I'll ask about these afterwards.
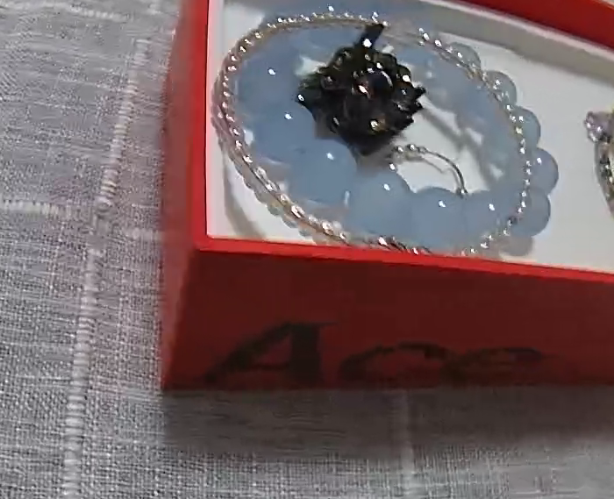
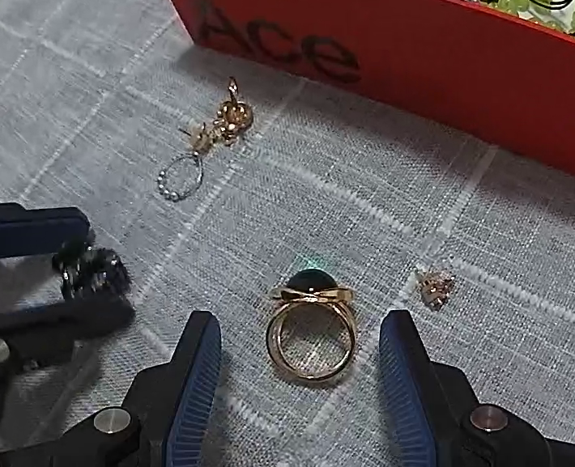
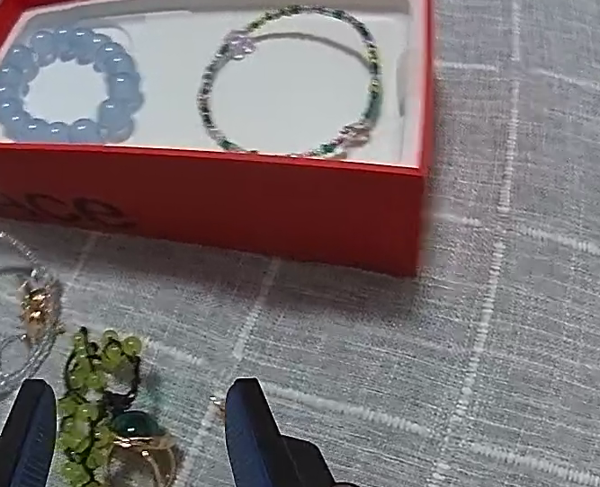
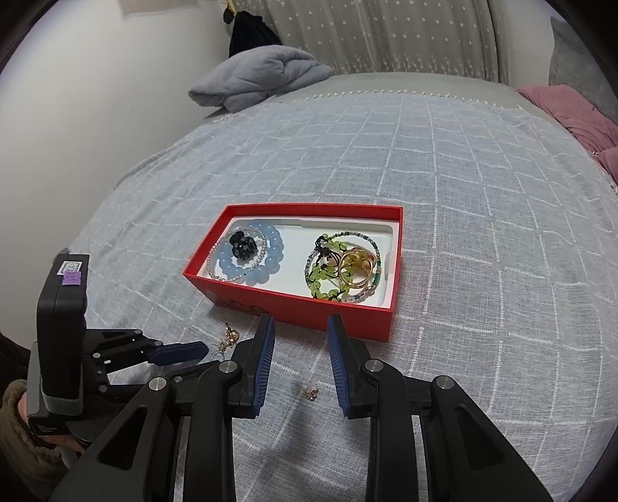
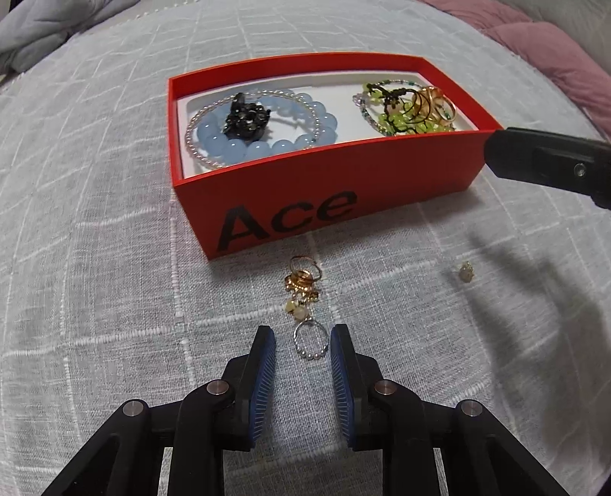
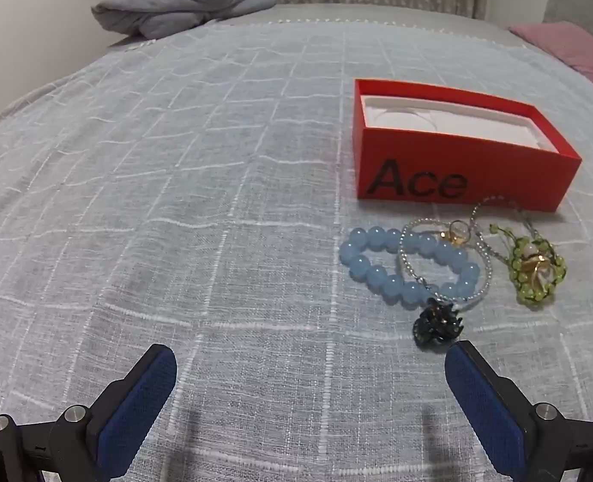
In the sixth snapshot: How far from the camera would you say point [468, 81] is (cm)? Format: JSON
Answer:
{"answer_cm": 40.1}
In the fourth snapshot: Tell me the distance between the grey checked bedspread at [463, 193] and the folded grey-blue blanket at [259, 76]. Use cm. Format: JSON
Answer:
{"answer_cm": 95.3}
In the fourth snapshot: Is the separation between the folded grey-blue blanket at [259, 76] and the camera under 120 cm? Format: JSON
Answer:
{"answer": true}
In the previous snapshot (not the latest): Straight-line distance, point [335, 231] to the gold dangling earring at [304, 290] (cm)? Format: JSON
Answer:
{"answer_cm": 3.6}
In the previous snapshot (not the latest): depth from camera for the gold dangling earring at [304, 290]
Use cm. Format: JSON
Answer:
{"answer_cm": 12.4}
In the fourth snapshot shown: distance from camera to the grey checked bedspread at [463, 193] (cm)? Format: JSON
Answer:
{"answer_cm": 24.8}
